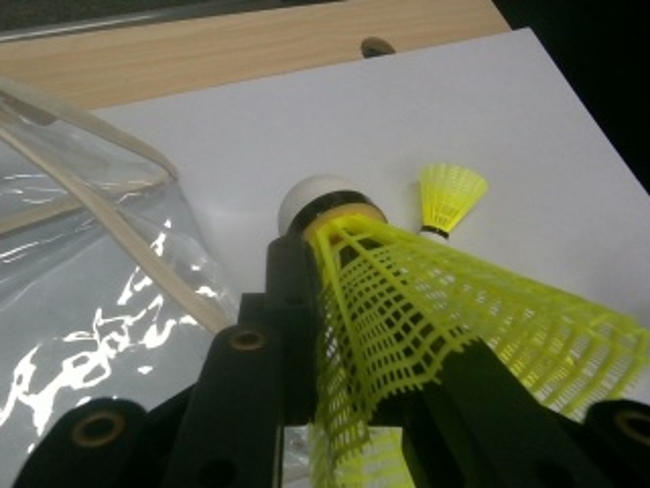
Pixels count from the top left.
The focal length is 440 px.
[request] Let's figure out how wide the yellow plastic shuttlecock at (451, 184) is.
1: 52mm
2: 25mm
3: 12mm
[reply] 1
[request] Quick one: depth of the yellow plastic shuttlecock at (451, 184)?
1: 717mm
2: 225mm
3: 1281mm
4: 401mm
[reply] 4
